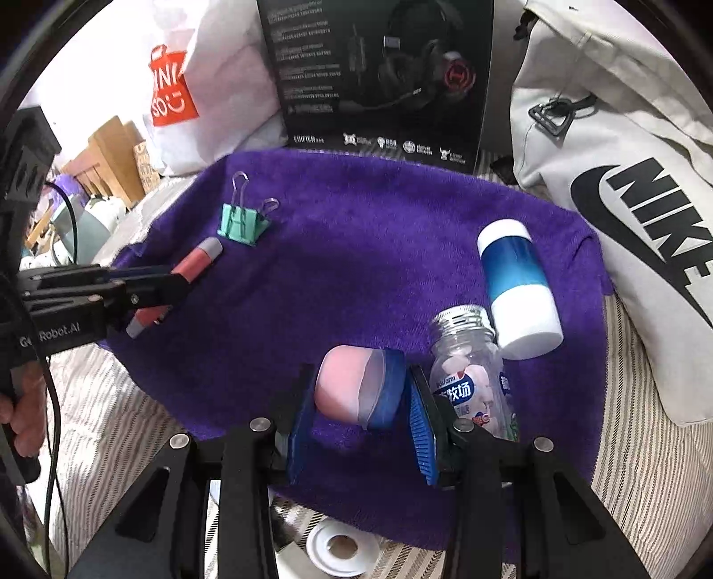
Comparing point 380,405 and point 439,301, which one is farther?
point 439,301

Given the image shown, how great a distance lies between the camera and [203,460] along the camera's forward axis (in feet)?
0.20

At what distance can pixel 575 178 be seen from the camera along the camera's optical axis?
13.2 centimetres

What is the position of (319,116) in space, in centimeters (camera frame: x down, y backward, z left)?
(-19.3, -23.4, 4.4)

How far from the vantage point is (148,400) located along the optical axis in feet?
0.46

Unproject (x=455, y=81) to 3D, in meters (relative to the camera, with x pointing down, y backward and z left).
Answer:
(-0.179, -0.157, -0.075)

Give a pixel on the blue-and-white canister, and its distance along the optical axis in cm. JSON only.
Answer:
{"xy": [519, 290], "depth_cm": 11.7}

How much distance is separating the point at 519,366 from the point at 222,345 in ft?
0.57

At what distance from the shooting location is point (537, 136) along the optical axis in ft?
0.49

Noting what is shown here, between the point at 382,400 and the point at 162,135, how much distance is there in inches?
14.35

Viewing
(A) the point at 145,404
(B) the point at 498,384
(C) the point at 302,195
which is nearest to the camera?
(B) the point at 498,384

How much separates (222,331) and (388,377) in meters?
0.11

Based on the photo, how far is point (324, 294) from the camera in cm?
16.5

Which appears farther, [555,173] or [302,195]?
[302,195]

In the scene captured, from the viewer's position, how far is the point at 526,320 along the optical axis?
11.0 centimetres

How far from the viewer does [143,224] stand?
0.838 ft

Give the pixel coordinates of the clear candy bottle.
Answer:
[473, 383]

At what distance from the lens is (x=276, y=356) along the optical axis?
0.15 m

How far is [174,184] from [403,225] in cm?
33.3
